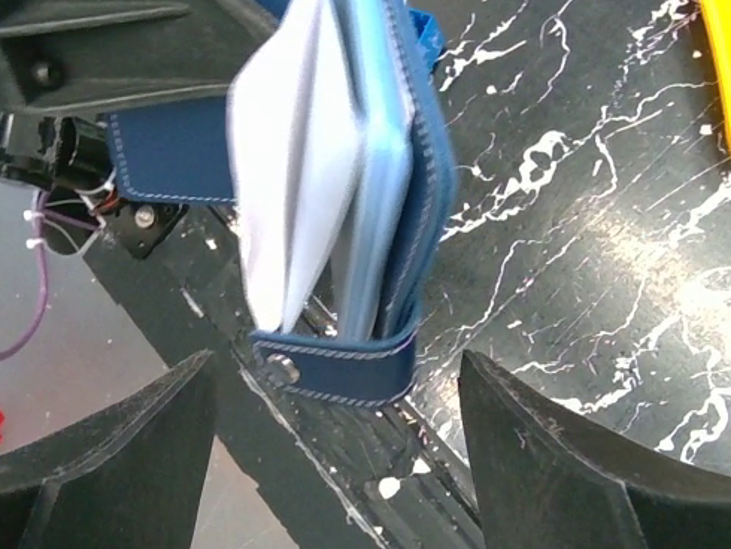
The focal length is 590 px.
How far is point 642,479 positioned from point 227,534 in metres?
0.45

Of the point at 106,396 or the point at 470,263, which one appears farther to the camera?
the point at 106,396

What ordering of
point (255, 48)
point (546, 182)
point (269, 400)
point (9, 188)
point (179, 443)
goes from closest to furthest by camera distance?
point (179, 443) → point (255, 48) → point (546, 182) → point (269, 400) → point (9, 188)

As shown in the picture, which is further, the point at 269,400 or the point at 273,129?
the point at 269,400

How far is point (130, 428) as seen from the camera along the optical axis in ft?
0.30

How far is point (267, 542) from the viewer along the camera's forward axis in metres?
0.44

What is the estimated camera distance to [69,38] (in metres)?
0.16

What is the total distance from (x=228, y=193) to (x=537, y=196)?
259 millimetres

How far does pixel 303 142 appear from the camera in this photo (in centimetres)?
11.8

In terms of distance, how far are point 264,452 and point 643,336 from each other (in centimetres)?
28.2

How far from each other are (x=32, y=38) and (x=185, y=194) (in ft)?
0.21

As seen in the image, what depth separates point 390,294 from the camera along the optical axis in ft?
0.40

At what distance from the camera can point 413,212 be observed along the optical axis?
0.365 feet

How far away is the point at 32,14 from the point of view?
0.15m

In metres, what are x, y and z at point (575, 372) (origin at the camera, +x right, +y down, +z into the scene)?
(0.134, 0.063, 0.378)

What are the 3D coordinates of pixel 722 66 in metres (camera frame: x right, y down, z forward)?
(0.200, -0.117, 0.335)

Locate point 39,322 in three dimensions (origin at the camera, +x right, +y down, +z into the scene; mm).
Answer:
(-310, 46, 541)

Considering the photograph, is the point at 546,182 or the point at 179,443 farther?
the point at 546,182

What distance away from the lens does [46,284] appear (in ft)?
1.79

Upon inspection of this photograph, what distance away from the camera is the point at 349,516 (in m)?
0.42

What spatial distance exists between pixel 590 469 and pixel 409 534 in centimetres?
36.5

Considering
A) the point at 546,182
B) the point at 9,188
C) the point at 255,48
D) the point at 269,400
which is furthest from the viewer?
the point at 9,188

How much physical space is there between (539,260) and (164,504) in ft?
1.09
